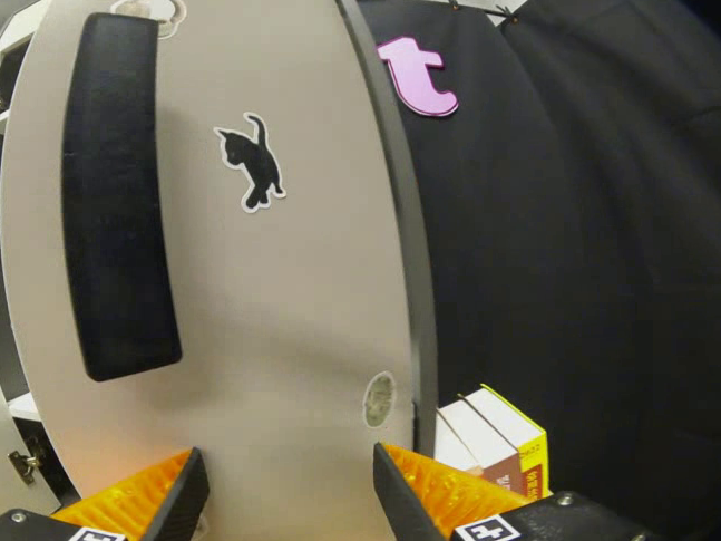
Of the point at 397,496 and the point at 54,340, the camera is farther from the point at 397,496.
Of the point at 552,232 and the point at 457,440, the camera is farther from the point at 552,232.
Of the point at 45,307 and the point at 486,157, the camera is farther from the point at 486,157.
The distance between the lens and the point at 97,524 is 2.3 in.
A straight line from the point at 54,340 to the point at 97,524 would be 2.9 in long.
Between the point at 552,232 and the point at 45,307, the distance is 38.6 in.
